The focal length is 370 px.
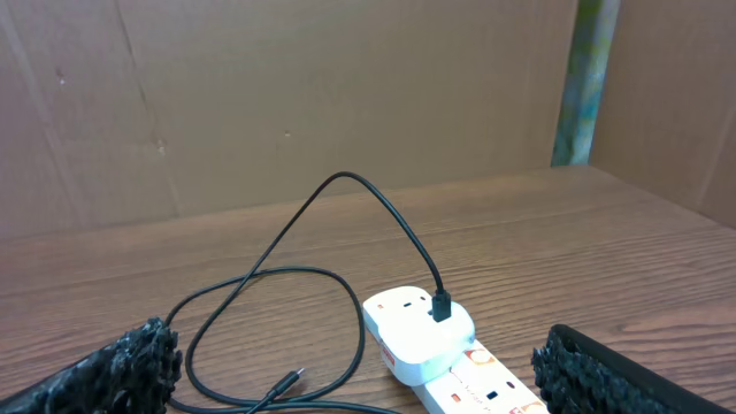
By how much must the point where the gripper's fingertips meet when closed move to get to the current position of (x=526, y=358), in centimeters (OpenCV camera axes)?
(13.4, 9.2, 21.2)

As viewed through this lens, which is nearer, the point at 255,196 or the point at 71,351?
the point at 71,351

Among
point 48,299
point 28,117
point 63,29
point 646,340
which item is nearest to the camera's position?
point 646,340

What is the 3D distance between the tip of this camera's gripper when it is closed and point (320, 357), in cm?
25.0

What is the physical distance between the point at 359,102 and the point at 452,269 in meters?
0.306

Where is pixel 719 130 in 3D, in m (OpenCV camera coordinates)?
(0.455, -0.096, 0.474)

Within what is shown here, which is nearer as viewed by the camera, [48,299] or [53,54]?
[48,299]

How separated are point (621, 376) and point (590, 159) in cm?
73.3

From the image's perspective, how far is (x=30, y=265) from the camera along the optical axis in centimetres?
49.5

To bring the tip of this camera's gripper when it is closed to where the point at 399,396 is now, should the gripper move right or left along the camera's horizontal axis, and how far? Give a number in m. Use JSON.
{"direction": "right", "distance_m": 0.027}

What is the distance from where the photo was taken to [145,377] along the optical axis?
8.0 cm

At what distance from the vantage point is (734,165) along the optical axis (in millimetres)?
462

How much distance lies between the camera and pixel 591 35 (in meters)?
0.611

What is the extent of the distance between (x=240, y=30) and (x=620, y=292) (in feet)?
1.859

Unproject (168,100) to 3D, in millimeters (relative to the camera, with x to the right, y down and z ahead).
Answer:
(-286, -153, 541)

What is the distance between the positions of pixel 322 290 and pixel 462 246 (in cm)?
18.5

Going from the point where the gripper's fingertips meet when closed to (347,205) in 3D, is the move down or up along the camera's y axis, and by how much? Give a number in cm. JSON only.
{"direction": "up", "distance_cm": 3.5}

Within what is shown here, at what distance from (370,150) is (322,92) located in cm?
12.1

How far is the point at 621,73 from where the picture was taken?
60.1cm

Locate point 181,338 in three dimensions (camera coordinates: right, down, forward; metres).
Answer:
(-0.175, 0.127, 0.354)

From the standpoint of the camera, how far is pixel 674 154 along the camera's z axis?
1.746 feet

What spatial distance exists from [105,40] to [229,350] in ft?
1.482

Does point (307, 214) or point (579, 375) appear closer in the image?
point (579, 375)

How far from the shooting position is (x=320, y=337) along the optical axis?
0.342 metres

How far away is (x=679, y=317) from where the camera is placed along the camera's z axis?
0.335m

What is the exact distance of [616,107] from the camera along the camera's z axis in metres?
0.618

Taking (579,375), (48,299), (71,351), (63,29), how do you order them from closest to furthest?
(579,375)
(71,351)
(48,299)
(63,29)
